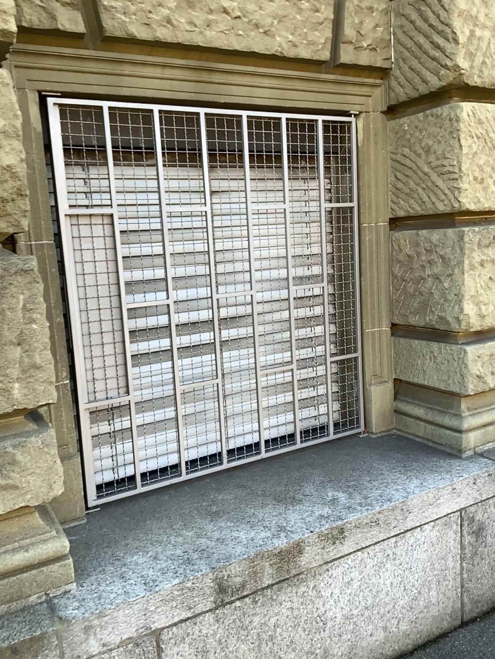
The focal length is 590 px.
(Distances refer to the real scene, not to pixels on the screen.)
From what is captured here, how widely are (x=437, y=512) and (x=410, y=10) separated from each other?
6.85 feet

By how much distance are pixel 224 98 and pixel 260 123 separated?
247 mm

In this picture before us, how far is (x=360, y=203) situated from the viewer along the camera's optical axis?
2.79 m

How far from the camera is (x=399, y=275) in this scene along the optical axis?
2.73 metres

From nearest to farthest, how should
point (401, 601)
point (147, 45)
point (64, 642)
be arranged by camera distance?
1. point (64, 642)
2. point (147, 45)
3. point (401, 601)

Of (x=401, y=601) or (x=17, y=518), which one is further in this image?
(x=401, y=601)

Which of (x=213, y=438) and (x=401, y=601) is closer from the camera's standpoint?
(x=401, y=601)

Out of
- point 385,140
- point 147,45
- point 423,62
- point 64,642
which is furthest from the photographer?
point 385,140

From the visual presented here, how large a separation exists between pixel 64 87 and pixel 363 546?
6.41ft

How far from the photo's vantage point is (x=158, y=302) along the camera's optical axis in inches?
96.8

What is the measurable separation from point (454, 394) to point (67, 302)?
167 centimetres

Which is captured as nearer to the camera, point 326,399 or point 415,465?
point 415,465

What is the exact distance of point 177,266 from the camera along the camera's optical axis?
98.6 inches

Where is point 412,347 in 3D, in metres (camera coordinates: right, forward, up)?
(0.78, 2.75, -0.08)

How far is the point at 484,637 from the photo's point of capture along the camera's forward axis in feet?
7.72

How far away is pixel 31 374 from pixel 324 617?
1326mm

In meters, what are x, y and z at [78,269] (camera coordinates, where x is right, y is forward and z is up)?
(-0.61, 2.13, 0.22)

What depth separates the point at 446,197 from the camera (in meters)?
2.48

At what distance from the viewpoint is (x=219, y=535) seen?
6.57ft

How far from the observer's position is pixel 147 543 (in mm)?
1983

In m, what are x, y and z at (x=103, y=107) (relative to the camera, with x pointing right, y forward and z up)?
(-0.53, 2.13, 0.81)

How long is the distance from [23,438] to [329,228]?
175 cm

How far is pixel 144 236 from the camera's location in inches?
94.6
